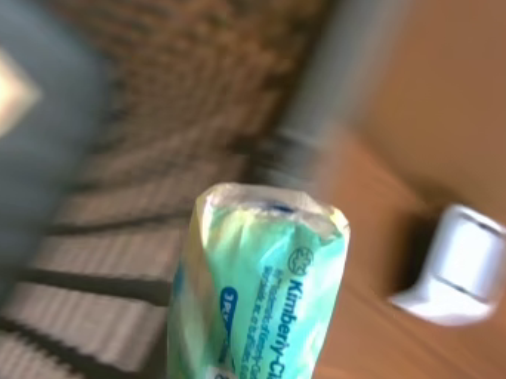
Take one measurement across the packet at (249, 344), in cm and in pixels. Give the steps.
True size ~ 2.5 cm
Endpoints: (170, 324), (316, 362)
Size in pixels = sqrt((316 - 170)**2 + (362 - 324)**2) = 151 px
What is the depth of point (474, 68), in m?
0.446
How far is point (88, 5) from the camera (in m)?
0.336
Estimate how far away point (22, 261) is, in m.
0.347
